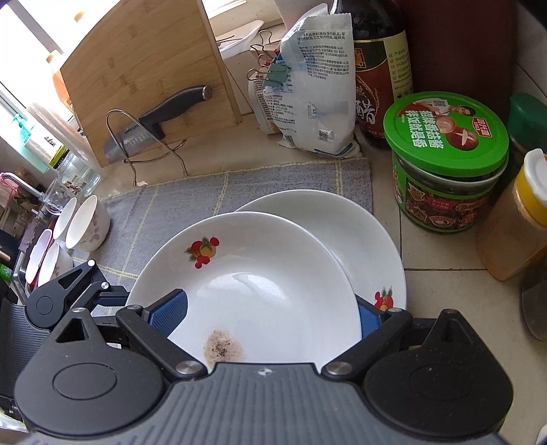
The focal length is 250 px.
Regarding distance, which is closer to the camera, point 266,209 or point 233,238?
point 233,238

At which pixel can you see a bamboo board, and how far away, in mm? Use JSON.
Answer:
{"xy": [144, 68], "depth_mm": 268}

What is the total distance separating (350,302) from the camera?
111 millimetres

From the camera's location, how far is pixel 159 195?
383mm

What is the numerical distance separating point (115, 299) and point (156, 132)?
0.814 ft

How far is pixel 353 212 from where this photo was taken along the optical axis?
0.615 feet

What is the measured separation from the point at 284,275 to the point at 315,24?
0.645ft

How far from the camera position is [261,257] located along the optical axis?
16.7 centimetres

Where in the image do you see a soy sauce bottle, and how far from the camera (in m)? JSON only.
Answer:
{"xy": [379, 68], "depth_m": 0.162}

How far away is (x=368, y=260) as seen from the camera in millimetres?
179

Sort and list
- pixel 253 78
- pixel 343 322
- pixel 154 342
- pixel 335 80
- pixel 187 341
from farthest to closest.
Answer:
pixel 253 78 > pixel 335 80 > pixel 187 341 > pixel 343 322 > pixel 154 342

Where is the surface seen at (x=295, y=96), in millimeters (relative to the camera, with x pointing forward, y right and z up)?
(227, 32, 140)

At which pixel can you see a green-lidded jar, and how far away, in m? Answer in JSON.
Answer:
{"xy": [444, 157], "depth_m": 0.125}

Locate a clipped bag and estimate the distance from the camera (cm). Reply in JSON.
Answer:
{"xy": [315, 86], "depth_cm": 20.3}

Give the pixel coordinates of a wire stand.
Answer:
(165, 147)

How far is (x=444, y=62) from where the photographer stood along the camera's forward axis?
5.36 inches

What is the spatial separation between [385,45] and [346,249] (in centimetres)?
17.3

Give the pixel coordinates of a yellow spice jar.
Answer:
(520, 219)

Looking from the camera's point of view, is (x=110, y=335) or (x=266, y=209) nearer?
(x=110, y=335)

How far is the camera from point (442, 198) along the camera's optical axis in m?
0.144

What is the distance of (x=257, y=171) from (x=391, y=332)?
0.264 m

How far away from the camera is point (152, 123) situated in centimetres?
30.7

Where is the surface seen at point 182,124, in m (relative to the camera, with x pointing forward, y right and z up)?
(0.311, -0.112, 0.150)
